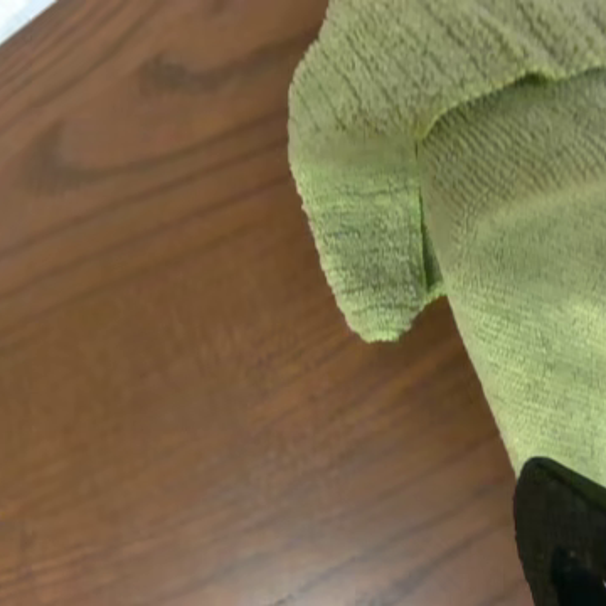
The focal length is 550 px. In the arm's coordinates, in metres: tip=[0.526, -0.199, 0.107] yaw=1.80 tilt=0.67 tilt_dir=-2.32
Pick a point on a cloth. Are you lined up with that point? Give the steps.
Cloth: at (537, 140)
Spot straight below the gripper: (369, 430)
Gap right in the image ~ 0.055 m
Gap up in the image ~ 0.083 m
Image right, in the arm's axes = (cos(yaw), sin(yaw)) = (cos(1.80), sin(1.80)) = (-0.227, 0.974)
Image up, in the arm's axes = (-sin(yaw), cos(yaw)) = (-0.974, -0.227)
Move = gap right * image right + gap up * image up = 0.055 * (-0.227, 0.974) + 0.083 * (-0.974, -0.227) = (-0.093, 0.035) m
Target = tip + move = (0.526, -0.199) + (-0.093, 0.035) = (0.433, -0.164) m
Distance to move = sqrt((-0.093)**2 + 0.035**2) = 0.099 m
Lined up (within 0.02 m)? 0.099 >= 0.02, so no
